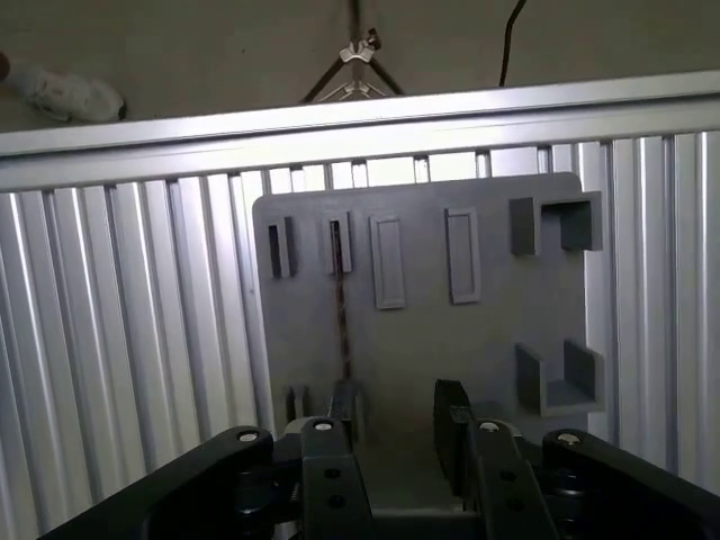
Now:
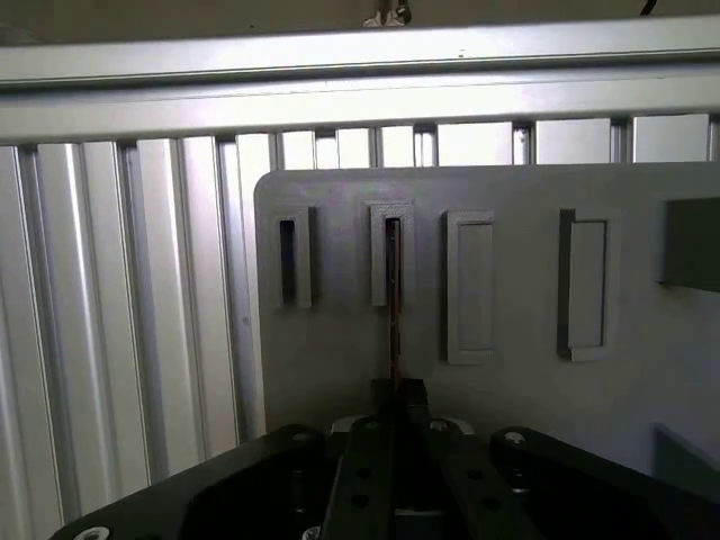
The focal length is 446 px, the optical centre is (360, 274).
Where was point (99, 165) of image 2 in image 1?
[154, 197]
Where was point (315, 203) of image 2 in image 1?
[290, 213]
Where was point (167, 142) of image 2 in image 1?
[197, 179]
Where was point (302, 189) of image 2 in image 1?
[281, 205]
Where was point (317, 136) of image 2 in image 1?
[292, 171]
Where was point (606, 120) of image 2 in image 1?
[473, 153]
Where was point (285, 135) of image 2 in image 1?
[271, 171]
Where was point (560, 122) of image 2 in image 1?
[444, 155]
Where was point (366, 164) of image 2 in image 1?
[322, 188]
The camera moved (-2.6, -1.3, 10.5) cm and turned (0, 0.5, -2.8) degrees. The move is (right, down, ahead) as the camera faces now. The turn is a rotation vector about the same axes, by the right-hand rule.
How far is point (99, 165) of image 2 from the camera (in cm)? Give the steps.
Match in image 1: (154, 197)
Lens distortion: small
Without the rotation = (154, 197) rotated by (0, -0.5, 2.8) degrees = (153, 187)
Parallax in x = 153 - 99 = 54 px
Pixels from centre = 153 - 360 = -207 px
Depth = (focal length * move right - pixels from centre * move ahead) / parallax = (446 * (-2.6) - (-207) * 10.5) / 54 = (-1159.6 - (-2173.5)) / 54 = 1013.9 / 54 = 18.8 cm
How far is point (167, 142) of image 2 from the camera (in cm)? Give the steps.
Match in image 1: (197, 179)
Lens distortion: small
Without the rotation = (197, 179) rotated by (0, -0.5, 2.8) degrees = (197, 171)
Parallax in x = 197 - 167 = 30 px
Pixels from centre = 197 - 360 = -163 px
Depth = (focal length * move right - pixels from centre * move ahead) / parallax = (446 * (-2.6) - (-163) * 10.5) / 30 = (-1159.6 - (-1711.5)) / 30 = 551.9 / 30 = 18.4 cm
